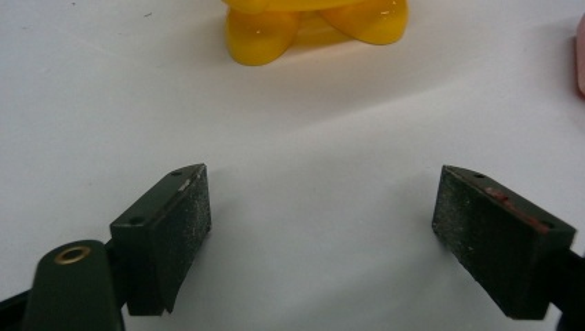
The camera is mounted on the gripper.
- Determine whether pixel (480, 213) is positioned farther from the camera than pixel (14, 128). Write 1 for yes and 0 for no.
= 0
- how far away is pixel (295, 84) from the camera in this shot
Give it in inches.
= 5.2
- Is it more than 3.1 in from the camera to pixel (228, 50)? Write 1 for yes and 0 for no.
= 1
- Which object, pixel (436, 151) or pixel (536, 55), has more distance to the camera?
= pixel (536, 55)
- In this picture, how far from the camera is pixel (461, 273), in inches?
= 3.2
